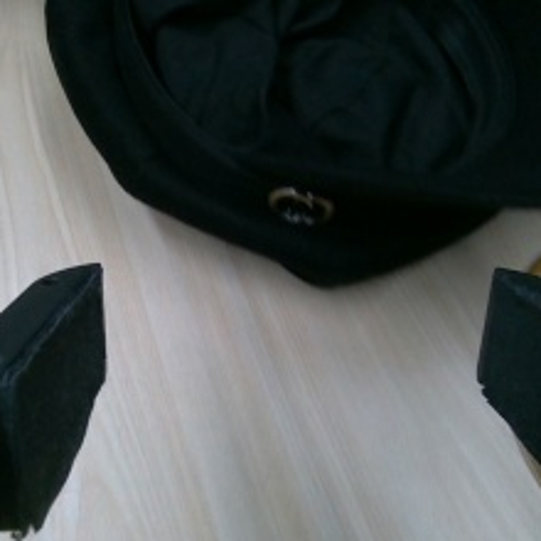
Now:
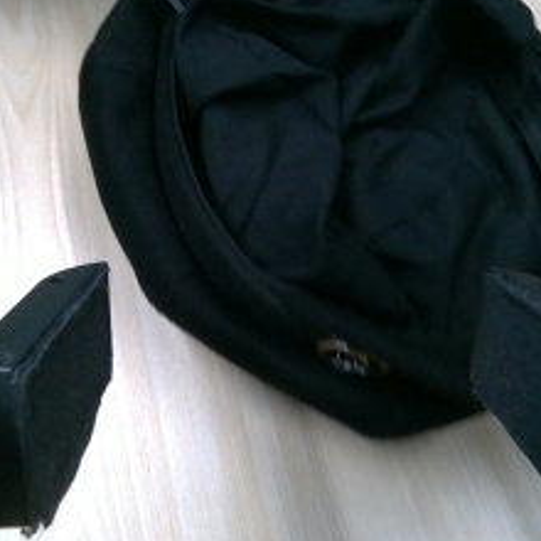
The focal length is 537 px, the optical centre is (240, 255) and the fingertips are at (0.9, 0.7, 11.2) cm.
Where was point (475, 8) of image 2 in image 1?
out of view
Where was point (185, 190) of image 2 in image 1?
[145, 84]
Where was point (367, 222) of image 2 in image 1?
[307, 111]
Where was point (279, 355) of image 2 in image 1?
[237, 212]
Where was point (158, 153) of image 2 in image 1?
[119, 62]
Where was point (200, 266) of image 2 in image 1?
[164, 149]
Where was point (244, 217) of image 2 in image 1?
[200, 110]
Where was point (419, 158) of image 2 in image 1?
[348, 59]
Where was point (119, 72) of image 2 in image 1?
[80, 0]
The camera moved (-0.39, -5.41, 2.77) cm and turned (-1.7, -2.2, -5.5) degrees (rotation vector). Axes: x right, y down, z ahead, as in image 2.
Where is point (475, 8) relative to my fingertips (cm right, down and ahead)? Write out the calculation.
In image 1: out of view, so can't triangulate
Depth by eye ~ 21.7 cm
Right of the camera ~ 9.6 cm
Down from the camera ~ -10.1 cm
Offset = (right, down, depth) - fingertips = (9.6, -10.1, 21.7) - (0.9, 0.7, 11.2) = (8.7, -10.8, 10.5) cm
Between the fingers? no
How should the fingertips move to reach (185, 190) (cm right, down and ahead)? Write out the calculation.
In image 1: (145, 84)
Lens distortion: small
Corrected for the turn = (145, 84) rotated by (1.7, 2.2, 5.5) degrees = (183, 60)
Disparity in y = 60 - 190 = -130 px
Pixels from centre = 60 - 255 = -195 px
Depth = (focal length * move down - pixels from centre * move ahead) / disparity = (537 * (-5.41) - (-195) * 2.77) / (-130) = (-2905.17 - (-540.15)) / (-130) = -2365.02 / (-130) = 18.2 cm
Right of the camera = (x - centre x) * depth / focal length = (185 - 240) * 18.2 / 537 = -1.9 cm
Down from the camera = (y - centre y) * depth / focal length = (190 - 255) * 18.2 / 537 = -2.2 cm
Offset = (right, down, depth) - fingertips = (-1.9, -2.2, 18.2) - (0.9, 0.7, 11.2) = (-2.8, -2.9, 7.0) cm
Between the fingers? no
